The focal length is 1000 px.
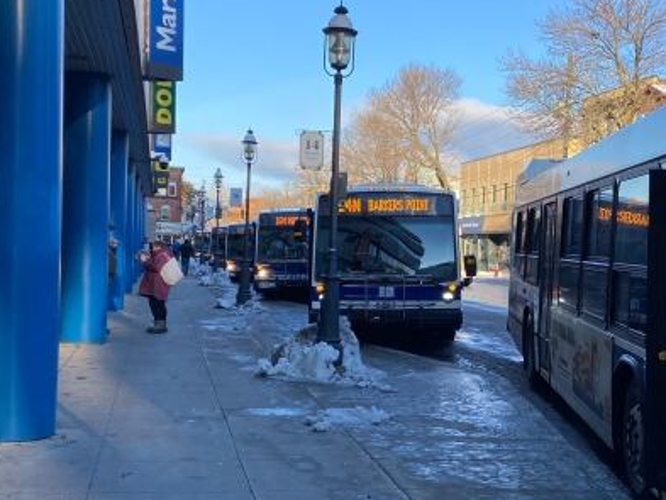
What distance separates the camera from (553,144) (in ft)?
148

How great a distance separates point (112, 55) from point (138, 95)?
4.54 meters

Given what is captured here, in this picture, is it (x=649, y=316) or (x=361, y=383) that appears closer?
(x=649, y=316)

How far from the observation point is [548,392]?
12.5 m

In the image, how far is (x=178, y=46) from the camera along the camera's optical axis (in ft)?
57.7

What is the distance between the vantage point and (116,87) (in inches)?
722

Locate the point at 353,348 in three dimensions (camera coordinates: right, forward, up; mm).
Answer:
(293, 13994, -1374)

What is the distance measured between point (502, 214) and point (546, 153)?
58.9ft

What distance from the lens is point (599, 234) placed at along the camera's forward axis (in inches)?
336

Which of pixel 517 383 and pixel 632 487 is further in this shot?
pixel 517 383

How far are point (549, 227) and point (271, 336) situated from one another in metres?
8.95

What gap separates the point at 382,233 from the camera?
58.4 feet

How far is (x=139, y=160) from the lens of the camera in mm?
34319

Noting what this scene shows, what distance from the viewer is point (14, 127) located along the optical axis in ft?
27.5

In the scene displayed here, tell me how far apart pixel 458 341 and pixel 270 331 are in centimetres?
381

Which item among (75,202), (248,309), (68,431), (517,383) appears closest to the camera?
(68,431)

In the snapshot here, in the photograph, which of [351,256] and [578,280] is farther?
[351,256]

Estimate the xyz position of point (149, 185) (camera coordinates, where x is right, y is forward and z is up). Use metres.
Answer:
(-8.48, 47.89, 3.01)

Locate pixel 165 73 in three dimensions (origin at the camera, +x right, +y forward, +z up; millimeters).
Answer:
(-2809, 17279, 2980)

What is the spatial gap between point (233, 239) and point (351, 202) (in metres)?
37.3

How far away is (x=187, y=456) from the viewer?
8.25m

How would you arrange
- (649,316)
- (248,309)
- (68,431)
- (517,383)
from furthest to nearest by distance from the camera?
(248,309)
(517,383)
(68,431)
(649,316)

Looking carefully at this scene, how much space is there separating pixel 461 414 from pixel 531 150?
53145mm
